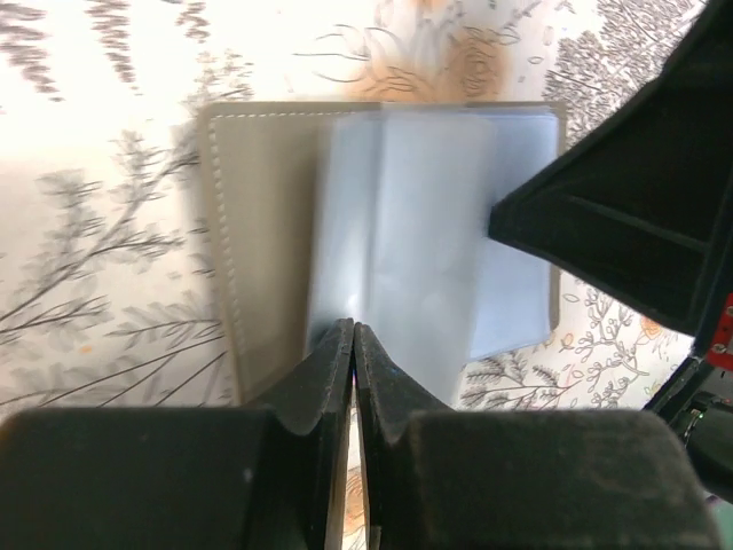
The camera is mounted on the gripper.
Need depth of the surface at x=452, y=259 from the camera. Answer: About 6.8 inches.
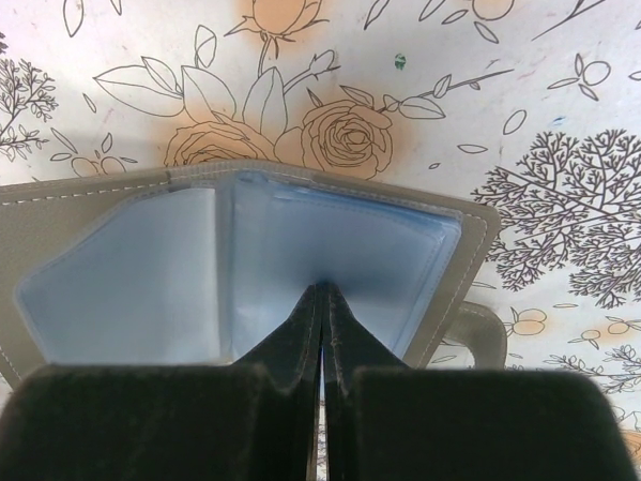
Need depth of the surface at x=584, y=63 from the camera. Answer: About 3.8 inches.
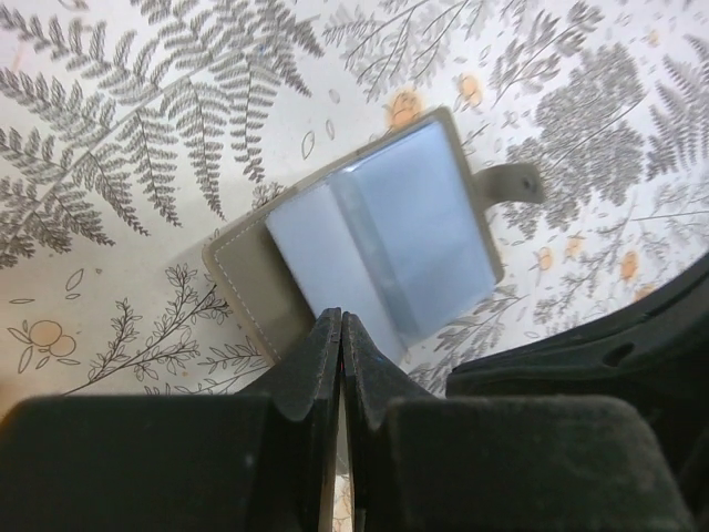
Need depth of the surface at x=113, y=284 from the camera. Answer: About 6.6 inches.
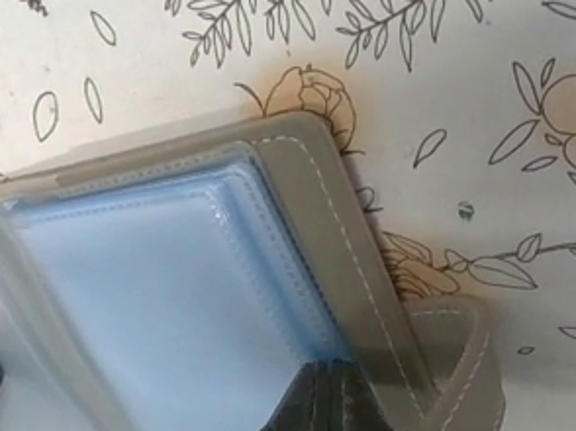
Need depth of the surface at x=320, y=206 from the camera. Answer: About 5.3 inches.
